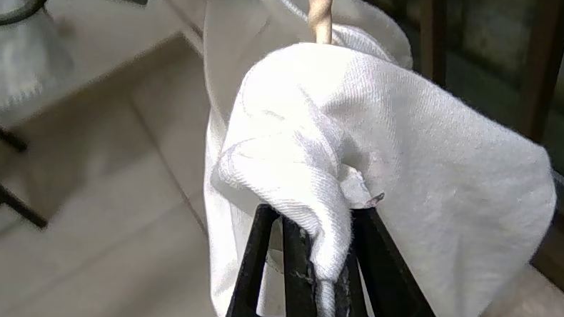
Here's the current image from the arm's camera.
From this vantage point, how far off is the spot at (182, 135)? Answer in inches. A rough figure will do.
Looks like 49in.
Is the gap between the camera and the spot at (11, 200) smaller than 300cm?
Yes.
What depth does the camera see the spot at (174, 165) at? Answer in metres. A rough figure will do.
1.17m from the camera.
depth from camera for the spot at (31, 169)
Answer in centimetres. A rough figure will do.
Depth: 137cm.
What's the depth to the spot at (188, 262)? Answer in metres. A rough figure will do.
I'd estimate 0.97m.
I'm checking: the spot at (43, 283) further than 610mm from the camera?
Yes.
